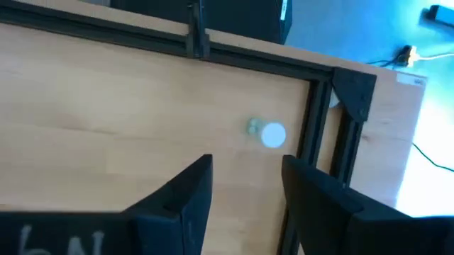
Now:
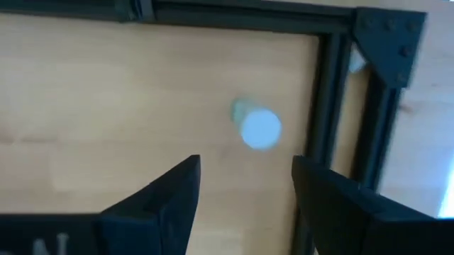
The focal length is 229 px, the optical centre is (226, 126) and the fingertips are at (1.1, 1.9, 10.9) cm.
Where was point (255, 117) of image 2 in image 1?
[264, 132]
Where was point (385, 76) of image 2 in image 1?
[352, 112]
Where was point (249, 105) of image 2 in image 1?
[260, 122]
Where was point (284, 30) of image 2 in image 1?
[290, 75]
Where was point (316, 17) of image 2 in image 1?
[309, 69]
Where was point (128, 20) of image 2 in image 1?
[192, 57]
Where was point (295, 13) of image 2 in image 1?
[297, 65]
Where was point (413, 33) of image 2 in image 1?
[369, 86]
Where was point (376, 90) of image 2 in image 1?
[346, 121]
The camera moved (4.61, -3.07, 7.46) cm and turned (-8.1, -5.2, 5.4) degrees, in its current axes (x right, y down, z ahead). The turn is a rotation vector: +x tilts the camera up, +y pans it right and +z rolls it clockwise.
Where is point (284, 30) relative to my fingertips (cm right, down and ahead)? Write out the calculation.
In image 1: (290, 75)
Lens distortion: small
With the camera's turn undone = (290, 75) rotated by (8.1, 5.2, -5.4) degrees = (309, 30)
Disparity in x = 309 − 284 = 25 px
Pixels from centre = 309 − 226 = 83 px
Depth = (focal length × move right − pixels from centre × move ahead) ÷ disparity = (229 × 4.61 − 83 × 7.46) ÷ 25 = (1055.69 − 619.18) ÷ 25 = 436.51 ÷ 25 = 17.5 cm
Right of the camera = (x − centre x) × depth ÷ focal length = (284 − 226) × 17.5 ÷ 229 = 4.4 cm
Down from the camera = (y − centre y) × depth ÷ focal length = (30 − 126) × 17.5 ÷ 229 = -7.3 cm
Offset = (right, down, depth) − fingertips = (4.4, -7.3, 17.5) − (1.1, 1.9, 10.9) = (3.3, -9.2, 6.6) cm
Between the fingers? no
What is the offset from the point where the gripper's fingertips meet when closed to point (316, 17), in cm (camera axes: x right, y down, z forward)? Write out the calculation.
In image 1: (309, 69)
Lens distortion: small, but the point shifts too little to triangulate reliably
Depth ≈ 17.8 cm
Right of the camera ≈ 7.1 cm
Down from the camera ≈ -8.6 cm
Offset = (right, down, depth) − fingertips = (7.1, -8.6, 17.8) − (1.1, 1.9, 10.9) = (6.0, -10.5, 6.9) cm
Between the fingers? no
